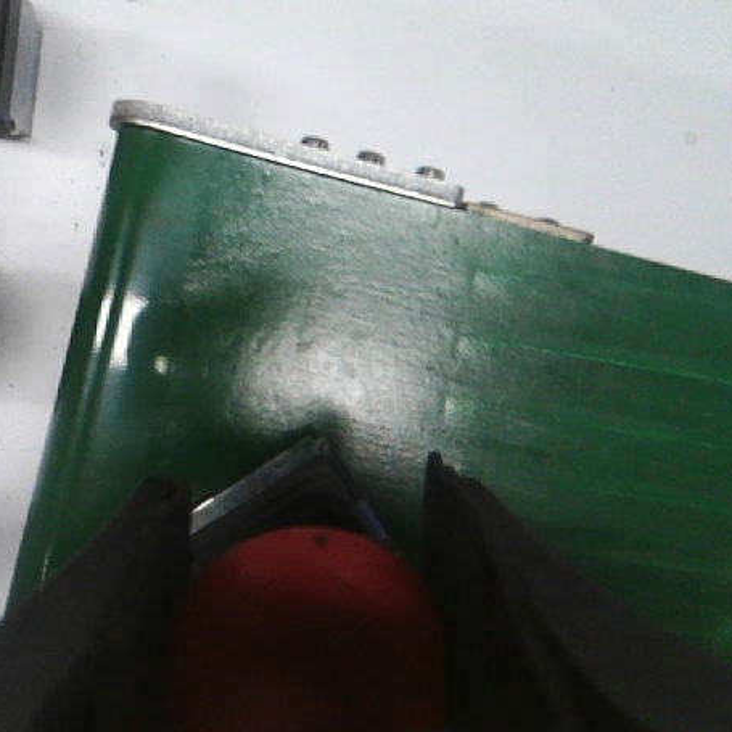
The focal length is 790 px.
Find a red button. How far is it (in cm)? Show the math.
Position in the image: (306, 644)
Endpoints: (171, 649), (441, 649)
Apparent size = 441 - 171 = 270 px
Real size ≈ 3.8 cm
Distance = focal length · real size / apparent size = 790 · 3.8 / 270 = 11.1 cm
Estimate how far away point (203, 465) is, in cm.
17.7
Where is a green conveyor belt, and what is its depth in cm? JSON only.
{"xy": [546, 403], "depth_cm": 18.4}
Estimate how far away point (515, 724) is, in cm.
8.6
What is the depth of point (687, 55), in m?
0.26
